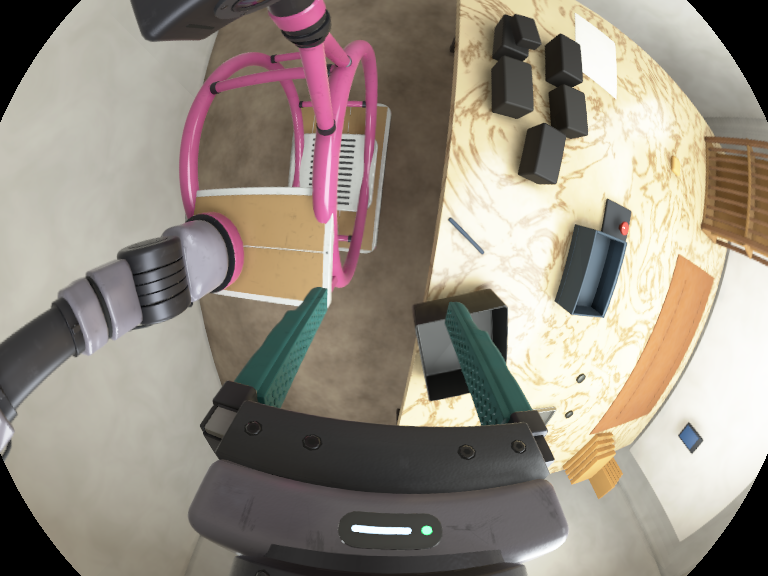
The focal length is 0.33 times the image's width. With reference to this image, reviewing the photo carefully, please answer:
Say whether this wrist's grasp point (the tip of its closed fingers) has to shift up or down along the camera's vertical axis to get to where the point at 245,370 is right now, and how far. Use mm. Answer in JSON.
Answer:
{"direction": "down", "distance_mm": 18}

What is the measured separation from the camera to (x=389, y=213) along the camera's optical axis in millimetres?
1410

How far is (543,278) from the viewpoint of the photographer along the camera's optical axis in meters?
0.776

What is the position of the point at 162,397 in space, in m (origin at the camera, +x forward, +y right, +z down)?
(1.164, -1.557, 0.770)

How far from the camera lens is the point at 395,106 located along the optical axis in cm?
117.6

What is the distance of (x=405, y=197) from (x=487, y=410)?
1.409 metres

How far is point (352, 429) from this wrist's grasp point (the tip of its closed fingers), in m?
0.116

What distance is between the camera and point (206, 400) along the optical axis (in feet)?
5.613

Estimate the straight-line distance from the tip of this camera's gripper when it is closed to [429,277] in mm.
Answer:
663

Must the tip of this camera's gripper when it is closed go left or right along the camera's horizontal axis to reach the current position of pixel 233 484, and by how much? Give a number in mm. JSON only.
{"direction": "left", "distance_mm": 33}

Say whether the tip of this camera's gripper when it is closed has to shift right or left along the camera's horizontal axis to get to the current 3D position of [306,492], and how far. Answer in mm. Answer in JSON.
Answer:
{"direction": "left", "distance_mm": 18}

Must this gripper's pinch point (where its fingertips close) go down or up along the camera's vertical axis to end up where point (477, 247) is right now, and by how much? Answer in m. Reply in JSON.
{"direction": "up", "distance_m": 0.137}

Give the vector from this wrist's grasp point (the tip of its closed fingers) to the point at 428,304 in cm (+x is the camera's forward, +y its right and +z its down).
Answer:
(62.2, 13.9, 4.0)

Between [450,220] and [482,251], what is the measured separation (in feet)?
0.469

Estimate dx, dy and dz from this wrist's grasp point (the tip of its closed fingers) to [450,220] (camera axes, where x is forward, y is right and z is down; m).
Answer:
(0.541, 0.194, -0.212)

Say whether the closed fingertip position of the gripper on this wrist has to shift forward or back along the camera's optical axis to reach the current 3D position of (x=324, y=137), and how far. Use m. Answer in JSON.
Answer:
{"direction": "forward", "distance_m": 0.204}

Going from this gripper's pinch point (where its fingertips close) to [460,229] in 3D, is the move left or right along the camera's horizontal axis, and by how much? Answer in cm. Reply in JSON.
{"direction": "right", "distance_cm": 22.7}

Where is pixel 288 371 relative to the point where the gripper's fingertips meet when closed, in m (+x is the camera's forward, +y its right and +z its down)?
(-0.072, -0.042, 0.022)

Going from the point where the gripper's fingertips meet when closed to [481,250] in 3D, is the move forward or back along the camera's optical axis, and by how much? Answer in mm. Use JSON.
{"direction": "forward", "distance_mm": 570}
